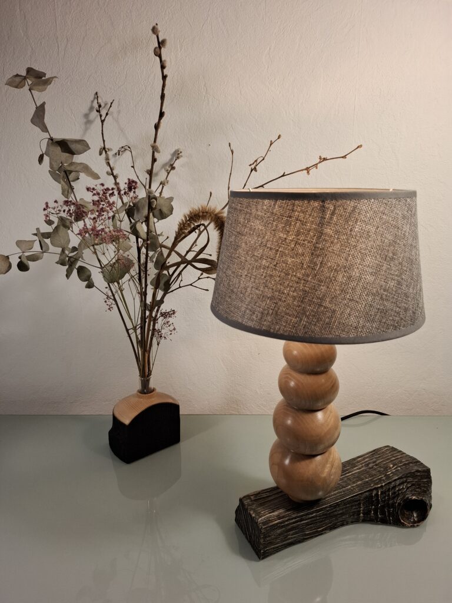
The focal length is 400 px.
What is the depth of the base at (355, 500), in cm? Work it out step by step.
Edges: (235, 521), (432, 479)
Physical size ≈ 31.8 cm
Size in the image = √((432 − 235)² + (521 − 479)²) = 201 px
Depth = focal length × physical size ÷ size in the image = 400 × 31.8 ÷ 201 = 63.3 cm
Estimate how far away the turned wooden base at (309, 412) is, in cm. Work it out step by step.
Edges: (304, 343), (304, 501)
Physical size ≈ 22.9 cm
Size in the image = 501 − 343 = 158 px
Depth = focal length × physical size ÷ size in the image = 400 × 22.9 ÷ 158 = 58.0 cm
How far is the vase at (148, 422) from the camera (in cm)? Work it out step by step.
Edges: (137, 392), (137, 461)
Physical size ≈ 14.0 cm
Size in the image = 461 − 392 = 69 px
Depth = focal length × physical size ÷ size in the image = 400 × 14.0 ÷ 69 = 81.2 cm
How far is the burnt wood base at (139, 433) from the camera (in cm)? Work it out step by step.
Edges: (108, 442), (180, 424)
Physical size ≈ 15.1 cm
Size in the image = √((180 − 108)² + (442 − 424)²) = 74 px
Depth = focal length × physical size ÷ size in the image = 400 × 15.1 ÷ 74 = 81.6 cm
